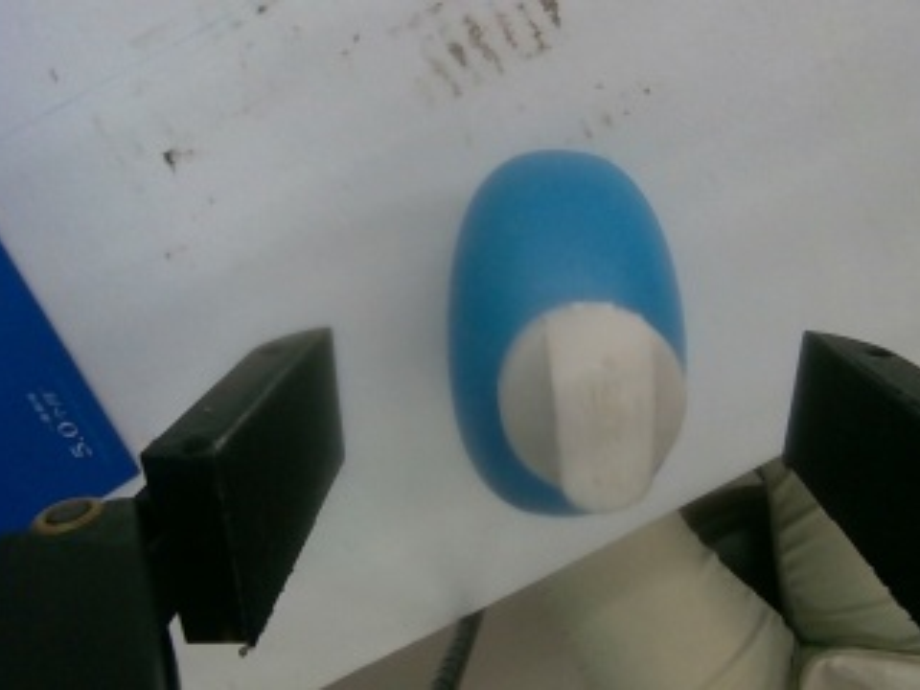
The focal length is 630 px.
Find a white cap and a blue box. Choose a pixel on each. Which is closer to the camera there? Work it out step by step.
White cap: at (590, 378), depth ~ 10.2 cm
Blue box: at (10, 447), depth ~ 23.1 cm
Depths: 10.2 < 23.1
Closer to the camera: white cap
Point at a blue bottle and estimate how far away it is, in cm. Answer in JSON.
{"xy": [564, 306], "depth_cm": 11.3}
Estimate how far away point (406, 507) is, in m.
0.304
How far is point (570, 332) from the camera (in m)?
0.107
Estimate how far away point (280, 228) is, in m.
0.281
